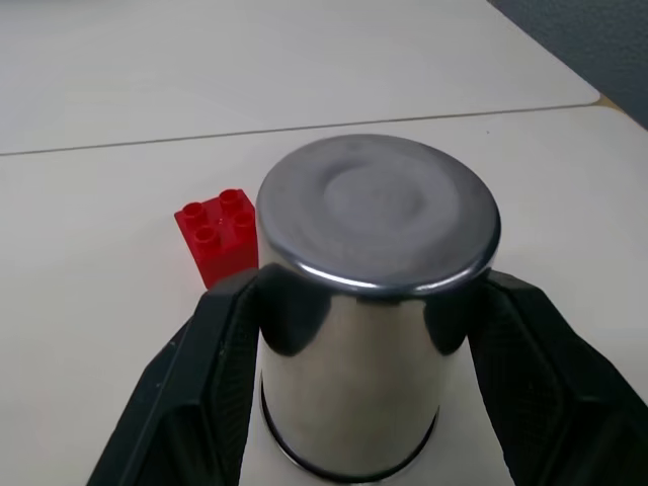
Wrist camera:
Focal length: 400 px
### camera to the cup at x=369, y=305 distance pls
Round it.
It's 7 centimetres away.

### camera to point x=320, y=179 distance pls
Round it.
It's 9 centimetres away.

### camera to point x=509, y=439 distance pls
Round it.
It's 7 centimetres away.

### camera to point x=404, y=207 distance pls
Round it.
It's 8 centimetres away.

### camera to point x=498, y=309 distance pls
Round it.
It's 8 centimetres away.

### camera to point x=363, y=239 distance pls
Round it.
It's 8 centimetres away.

